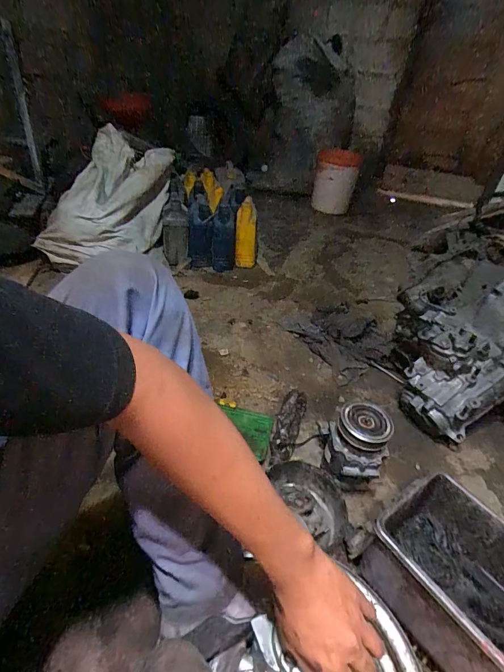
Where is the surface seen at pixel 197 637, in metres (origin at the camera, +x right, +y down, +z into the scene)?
(-0.066, 0.365, 0.432)

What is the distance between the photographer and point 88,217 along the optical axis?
1294 millimetres

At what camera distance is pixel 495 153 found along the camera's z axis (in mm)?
1802

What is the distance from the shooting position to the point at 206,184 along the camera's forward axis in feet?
5.354

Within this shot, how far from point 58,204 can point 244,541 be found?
1.398 metres

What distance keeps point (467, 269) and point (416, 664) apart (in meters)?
1.278

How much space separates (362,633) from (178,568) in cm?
21.2

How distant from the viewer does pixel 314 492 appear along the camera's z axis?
2.655 feet

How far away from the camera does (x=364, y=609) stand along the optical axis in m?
0.377

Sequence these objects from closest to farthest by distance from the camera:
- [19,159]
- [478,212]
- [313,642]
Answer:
1. [313,642]
2. [19,159]
3. [478,212]

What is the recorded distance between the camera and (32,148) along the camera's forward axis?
1316 millimetres

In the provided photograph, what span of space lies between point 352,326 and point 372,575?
82.4 centimetres

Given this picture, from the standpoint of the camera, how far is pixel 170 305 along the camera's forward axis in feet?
1.300

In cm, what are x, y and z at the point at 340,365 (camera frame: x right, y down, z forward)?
(29.2, 9.6, 117.3)

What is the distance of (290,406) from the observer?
0.948 m

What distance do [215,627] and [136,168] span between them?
57.98 inches

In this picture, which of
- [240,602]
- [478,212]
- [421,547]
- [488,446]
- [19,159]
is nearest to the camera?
[240,602]

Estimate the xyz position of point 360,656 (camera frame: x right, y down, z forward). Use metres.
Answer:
(0.104, 0.307, 0.343)

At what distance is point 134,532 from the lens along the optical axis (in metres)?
0.426

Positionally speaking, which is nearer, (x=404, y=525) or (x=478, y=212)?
(x=404, y=525)

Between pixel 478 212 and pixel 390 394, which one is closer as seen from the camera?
pixel 390 394

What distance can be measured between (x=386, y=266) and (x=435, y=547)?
1427mm

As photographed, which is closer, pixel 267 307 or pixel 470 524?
pixel 470 524
